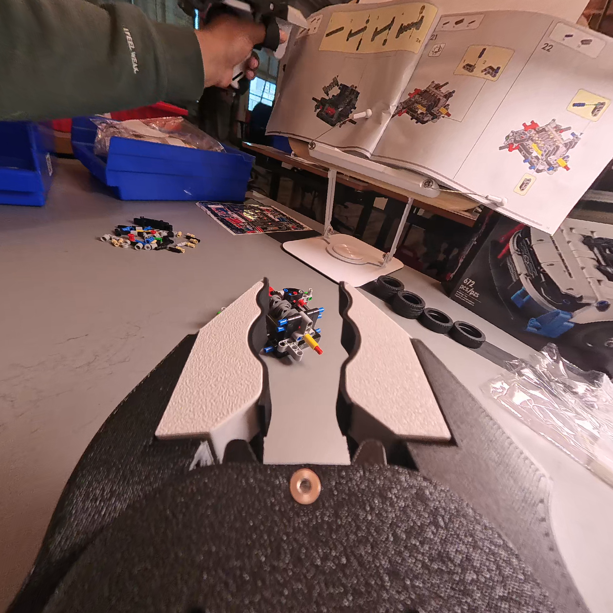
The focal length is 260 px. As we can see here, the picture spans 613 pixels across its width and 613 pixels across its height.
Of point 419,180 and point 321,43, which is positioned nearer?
point 419,180

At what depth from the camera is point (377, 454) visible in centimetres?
5.8

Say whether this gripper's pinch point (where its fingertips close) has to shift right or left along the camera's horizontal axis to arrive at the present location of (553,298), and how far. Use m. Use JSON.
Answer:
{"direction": "right", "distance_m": 0.336}

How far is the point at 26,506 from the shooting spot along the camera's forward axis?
12.7cm

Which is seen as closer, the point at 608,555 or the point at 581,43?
the point at 608,555

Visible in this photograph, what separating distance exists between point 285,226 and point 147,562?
0.565 meters

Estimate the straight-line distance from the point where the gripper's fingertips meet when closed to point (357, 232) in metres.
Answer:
2.076

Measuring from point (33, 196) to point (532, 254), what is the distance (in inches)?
27.59

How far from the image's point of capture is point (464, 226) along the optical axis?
1499mm

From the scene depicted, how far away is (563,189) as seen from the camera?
0.986 feet

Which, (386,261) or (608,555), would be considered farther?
(386,261)

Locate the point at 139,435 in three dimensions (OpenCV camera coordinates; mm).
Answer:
(-40, 31, 62)

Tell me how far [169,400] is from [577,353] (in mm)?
485

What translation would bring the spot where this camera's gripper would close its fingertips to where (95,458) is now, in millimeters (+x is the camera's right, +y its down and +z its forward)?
(-47, 48, -95)

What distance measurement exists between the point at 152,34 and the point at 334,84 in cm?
24.4

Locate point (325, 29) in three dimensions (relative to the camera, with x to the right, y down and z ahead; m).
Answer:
(0.030, -0.439, 0.407)

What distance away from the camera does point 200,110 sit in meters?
2.937

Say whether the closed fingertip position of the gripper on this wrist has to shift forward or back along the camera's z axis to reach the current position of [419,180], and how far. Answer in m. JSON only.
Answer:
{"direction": "forward", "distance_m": 0.184}

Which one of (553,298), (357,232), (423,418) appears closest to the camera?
(423,418)

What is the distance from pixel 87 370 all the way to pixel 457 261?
536 millimetres

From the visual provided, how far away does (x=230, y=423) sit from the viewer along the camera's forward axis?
6.5 cm

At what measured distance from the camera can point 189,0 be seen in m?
0.329

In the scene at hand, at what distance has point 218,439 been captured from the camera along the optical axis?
0.206 feet

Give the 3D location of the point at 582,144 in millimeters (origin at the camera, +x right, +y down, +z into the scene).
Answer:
(311, -183, 289)

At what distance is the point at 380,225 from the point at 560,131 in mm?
2114

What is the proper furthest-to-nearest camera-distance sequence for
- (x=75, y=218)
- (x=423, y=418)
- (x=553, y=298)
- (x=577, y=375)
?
(x=75, y=218)
(x=553, y=298)
(x=577, y=375)
(x=423, y=418)

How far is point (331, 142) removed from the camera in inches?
15.81
